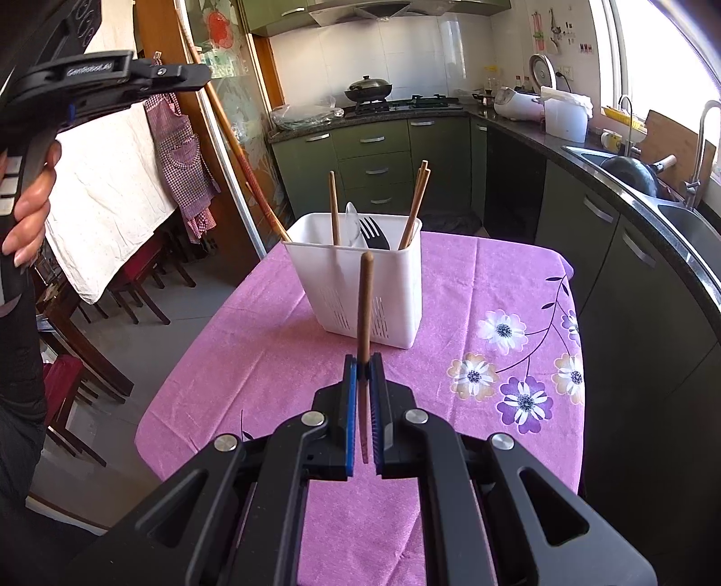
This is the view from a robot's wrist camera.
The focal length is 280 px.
Input: Tell me how far into the scene the spot at (168,250) sits, measured from the camera. (in centimeters) Leave out the unit.
Output: 168.0
Input: When you look at this photo, can you tell me which of the two, the spot at (563,265) or the spot at (245,238), is positioned farther away from the camera that took it?
Output: spot at (245,238)
Input: Between the spot at (176,96) and the spot at (165,127), what's the distance? (in centimeters) Leave out the unit.
Output: 16.7
Input: What's the z-distance of the spot at (480,484) from the camera? (in centimeters) Leave out the unit.
Output: 6.2
Input: How far away does the spot at (322,235) sit from the point where this was shot? (in centimeters) Leave out the unit.
Output: 32.8
Input: Find the depth of the spot at (165,127). (in centimeters) Leave out the unit.
Output: 87.5
Input: Measure how far the spot at (168,250) and the spot at (245,238) are from each other. (in centimeters) Leave out the unit.
Output: 84.2
